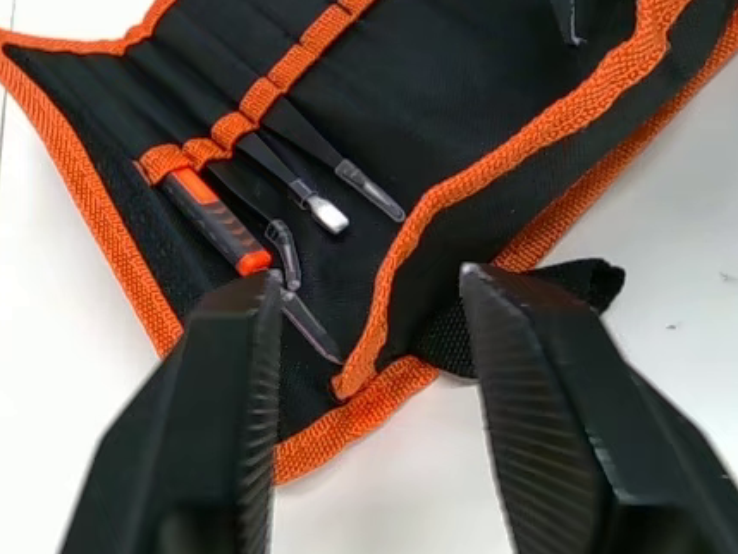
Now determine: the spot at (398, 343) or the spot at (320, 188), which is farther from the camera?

the spot at (320, 188)

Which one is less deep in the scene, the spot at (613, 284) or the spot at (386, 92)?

the spot at (613, 284)

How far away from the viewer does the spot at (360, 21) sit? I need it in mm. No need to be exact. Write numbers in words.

two hundred eleven millimetres

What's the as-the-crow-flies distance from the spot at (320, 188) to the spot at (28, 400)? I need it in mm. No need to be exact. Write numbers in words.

one hundred eleven millimetres

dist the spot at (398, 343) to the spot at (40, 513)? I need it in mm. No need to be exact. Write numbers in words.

one hundred fifteen millimetres

